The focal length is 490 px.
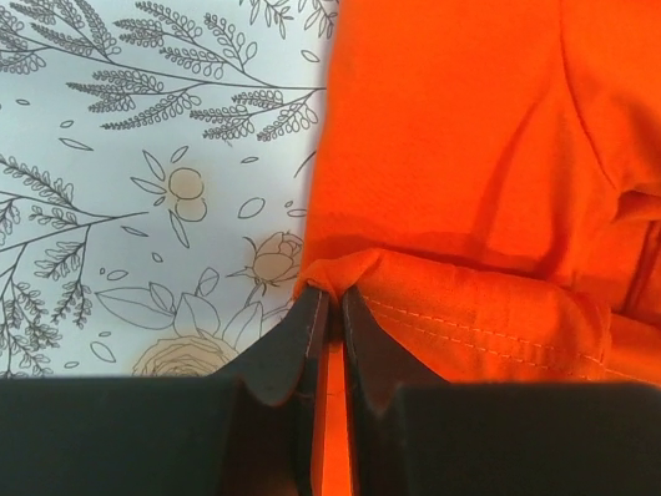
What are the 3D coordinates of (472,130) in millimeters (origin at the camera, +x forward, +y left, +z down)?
(147, -43, -36)

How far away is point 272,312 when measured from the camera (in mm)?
169

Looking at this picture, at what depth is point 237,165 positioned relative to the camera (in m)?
0.152

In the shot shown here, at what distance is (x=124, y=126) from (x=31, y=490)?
5.20 inches

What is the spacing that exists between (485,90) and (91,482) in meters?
0.144

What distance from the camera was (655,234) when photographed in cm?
16.6

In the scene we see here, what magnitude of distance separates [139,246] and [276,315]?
50 millimetres

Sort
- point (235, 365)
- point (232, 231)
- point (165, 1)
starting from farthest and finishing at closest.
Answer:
point (232, 231), point (165, 1), point (235, 365)

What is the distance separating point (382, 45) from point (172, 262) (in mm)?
93

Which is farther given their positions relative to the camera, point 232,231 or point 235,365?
point 232,231

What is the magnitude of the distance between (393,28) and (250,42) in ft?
0.137

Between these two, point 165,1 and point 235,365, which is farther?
point 165,1

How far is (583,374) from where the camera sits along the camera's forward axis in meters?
0.154

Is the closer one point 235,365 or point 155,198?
point 235,365

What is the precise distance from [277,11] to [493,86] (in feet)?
0.221

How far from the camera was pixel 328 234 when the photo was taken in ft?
0.503

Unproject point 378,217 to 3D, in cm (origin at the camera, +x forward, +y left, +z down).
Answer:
(15.1, -1.5, -0.9)

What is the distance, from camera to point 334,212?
0.494 feet

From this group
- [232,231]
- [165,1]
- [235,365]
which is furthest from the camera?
[232,231]

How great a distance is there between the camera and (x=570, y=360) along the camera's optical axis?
0.153 meters

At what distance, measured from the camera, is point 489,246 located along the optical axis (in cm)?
15.5

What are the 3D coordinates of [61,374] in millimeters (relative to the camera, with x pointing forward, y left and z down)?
(172, 94, 44)

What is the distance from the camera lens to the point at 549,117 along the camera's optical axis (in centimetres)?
14.6
